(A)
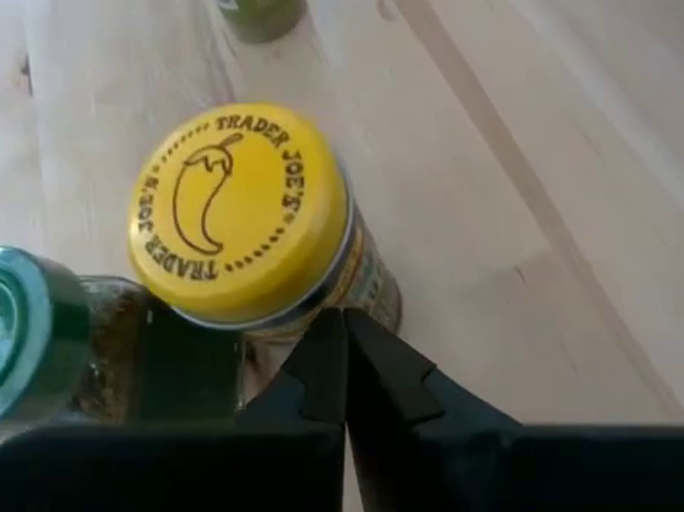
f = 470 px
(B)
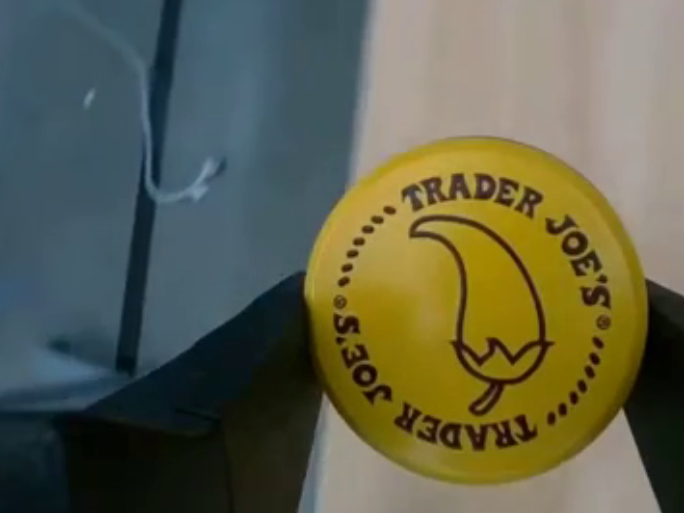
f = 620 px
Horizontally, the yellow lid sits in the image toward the right.
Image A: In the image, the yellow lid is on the left.
